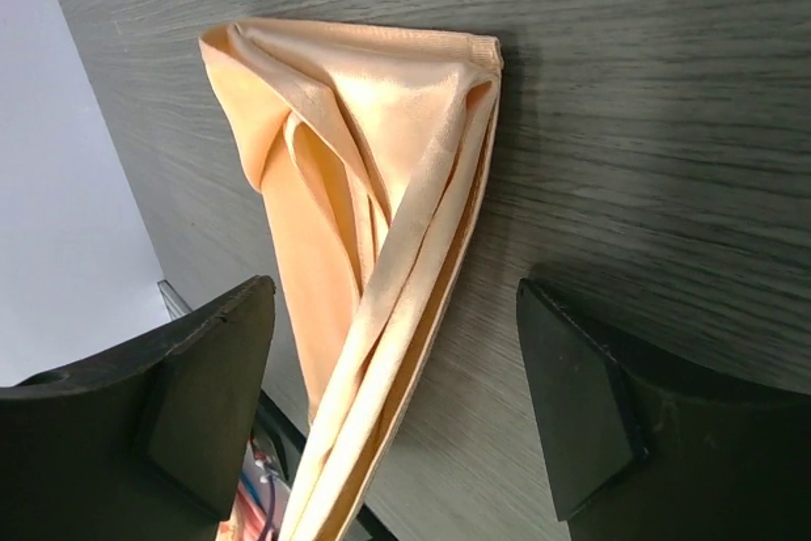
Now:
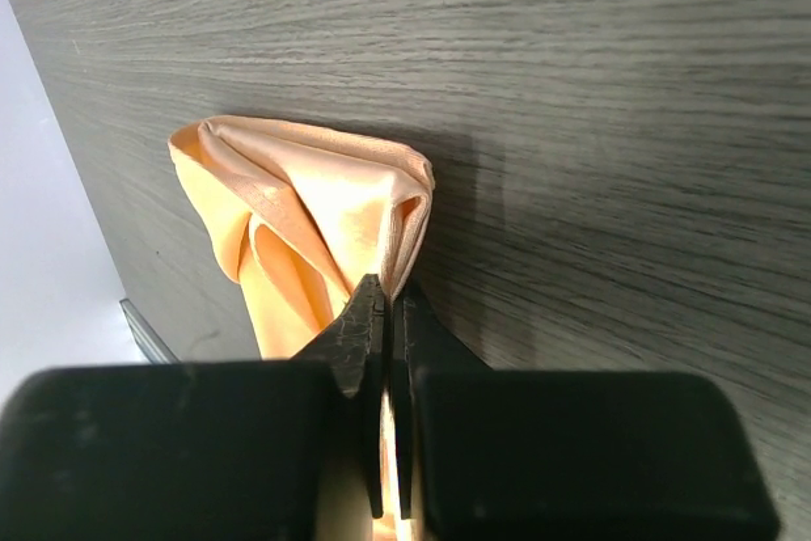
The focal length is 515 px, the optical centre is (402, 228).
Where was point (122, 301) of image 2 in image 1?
[160, 283]
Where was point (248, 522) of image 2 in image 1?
on the gripper
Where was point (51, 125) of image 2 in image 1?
[93, 111]
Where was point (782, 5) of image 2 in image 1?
out of view
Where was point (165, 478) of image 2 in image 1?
on the gripper
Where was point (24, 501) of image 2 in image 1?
on the gripper
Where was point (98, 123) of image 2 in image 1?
[138, 101]
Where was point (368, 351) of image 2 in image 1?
on the gripper
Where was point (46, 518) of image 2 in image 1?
on the gripper
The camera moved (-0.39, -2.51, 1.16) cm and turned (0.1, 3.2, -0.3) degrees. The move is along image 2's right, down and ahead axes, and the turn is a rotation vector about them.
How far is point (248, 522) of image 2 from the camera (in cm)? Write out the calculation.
In image 1: it moves with the camera, so can't triangulate
Depth ≈ 2.9 cm
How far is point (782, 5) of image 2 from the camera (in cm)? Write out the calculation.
In image 1: out of view, so can't triangulate
Depth ≈ 7.0 cm
